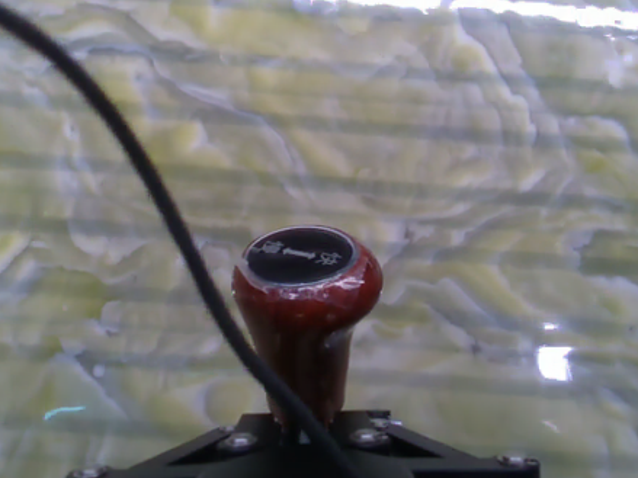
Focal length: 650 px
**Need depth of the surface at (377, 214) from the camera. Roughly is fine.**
approximately 17 inches

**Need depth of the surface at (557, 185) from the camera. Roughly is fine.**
approximately 17 inches

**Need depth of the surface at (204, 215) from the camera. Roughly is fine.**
approximately 16 inches

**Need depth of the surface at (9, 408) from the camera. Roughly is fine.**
approximately 15 inches

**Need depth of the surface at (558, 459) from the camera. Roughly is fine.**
approximately 16 inches

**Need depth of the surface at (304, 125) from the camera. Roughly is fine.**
approximately 17 inches

